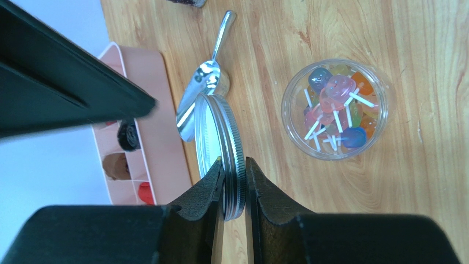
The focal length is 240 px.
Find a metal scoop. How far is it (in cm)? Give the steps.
Pixel: (209, 83)
Endpoints: (196, 69), (229, 86)
Span in pixels = √((229 - 196)² + (86 - 69)²) = 37 px
True span ≈ 5.3 cm
Depth = focal length × true span / span in pixels = 240 × 5.3 / 37 = 34.4 cm
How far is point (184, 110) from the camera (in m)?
0.329
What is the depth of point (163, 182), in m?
0.403
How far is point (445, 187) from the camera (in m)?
0.197
